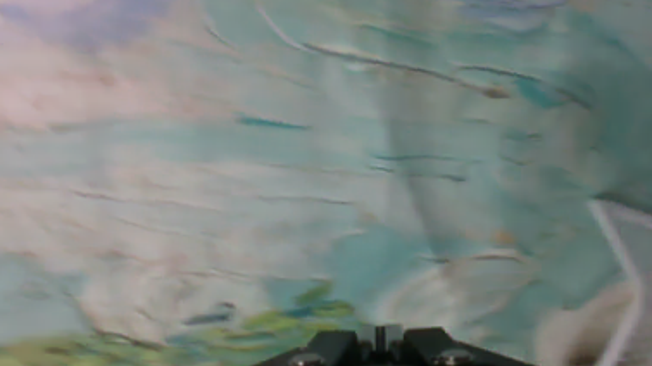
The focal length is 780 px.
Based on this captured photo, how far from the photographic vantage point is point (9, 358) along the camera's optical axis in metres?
0.343

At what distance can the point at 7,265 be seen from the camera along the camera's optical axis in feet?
1.056

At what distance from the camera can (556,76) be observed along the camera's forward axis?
27.3cm

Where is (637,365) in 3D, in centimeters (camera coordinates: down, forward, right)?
(7.7, 32.6, 13.1)

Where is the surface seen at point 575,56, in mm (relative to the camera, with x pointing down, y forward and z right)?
(-45, 269, 88)

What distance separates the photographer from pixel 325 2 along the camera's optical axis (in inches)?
10.49

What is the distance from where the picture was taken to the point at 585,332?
32.0cm

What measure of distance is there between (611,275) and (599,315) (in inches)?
0.76

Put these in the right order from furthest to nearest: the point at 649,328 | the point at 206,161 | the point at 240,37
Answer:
the point at 649,328 > the point at 206,161 > the point at 240,37

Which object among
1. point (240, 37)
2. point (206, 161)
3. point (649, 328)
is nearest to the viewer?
point (240, 37)

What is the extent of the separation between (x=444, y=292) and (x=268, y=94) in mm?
108

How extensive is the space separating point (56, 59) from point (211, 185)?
2.78 inches

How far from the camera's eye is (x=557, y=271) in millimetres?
308

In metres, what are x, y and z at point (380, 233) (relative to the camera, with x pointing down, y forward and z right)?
(0.020, 0.306, 0.021)

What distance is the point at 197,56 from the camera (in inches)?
10.96

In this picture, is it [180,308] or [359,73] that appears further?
[180,308]

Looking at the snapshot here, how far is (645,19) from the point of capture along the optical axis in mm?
261

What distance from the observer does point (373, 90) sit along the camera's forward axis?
0.280 meters

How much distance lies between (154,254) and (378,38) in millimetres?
124

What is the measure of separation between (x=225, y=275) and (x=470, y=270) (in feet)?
0.320

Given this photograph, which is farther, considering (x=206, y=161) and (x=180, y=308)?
(x=180, y=308)

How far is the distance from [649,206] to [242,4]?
171 mm

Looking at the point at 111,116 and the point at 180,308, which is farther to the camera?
the point at 180,308
